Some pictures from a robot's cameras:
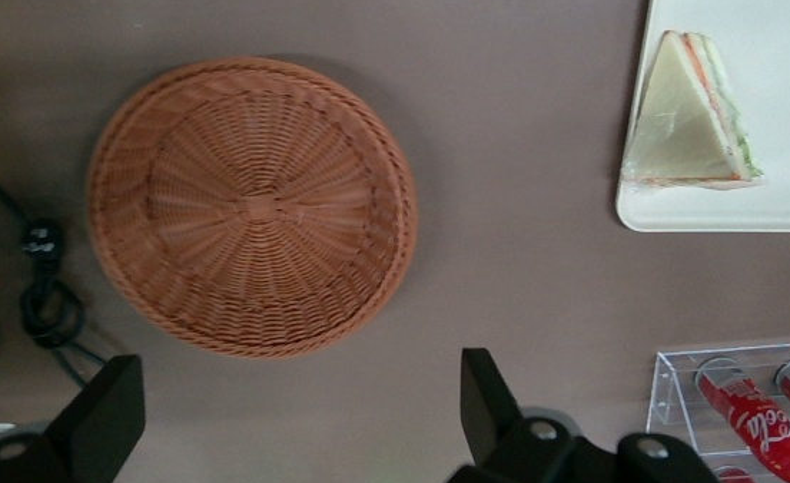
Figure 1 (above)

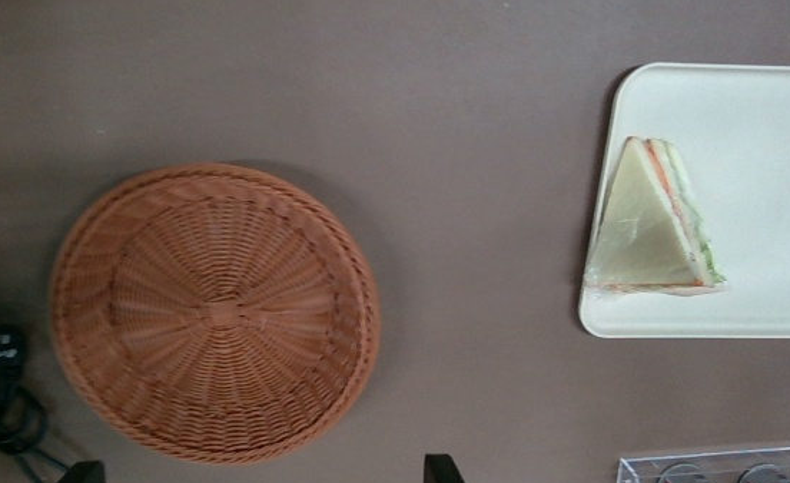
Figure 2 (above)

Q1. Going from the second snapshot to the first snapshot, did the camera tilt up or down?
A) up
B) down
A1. B

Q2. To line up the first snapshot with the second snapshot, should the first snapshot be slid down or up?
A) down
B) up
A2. A

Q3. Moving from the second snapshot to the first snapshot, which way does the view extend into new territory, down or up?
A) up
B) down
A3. B

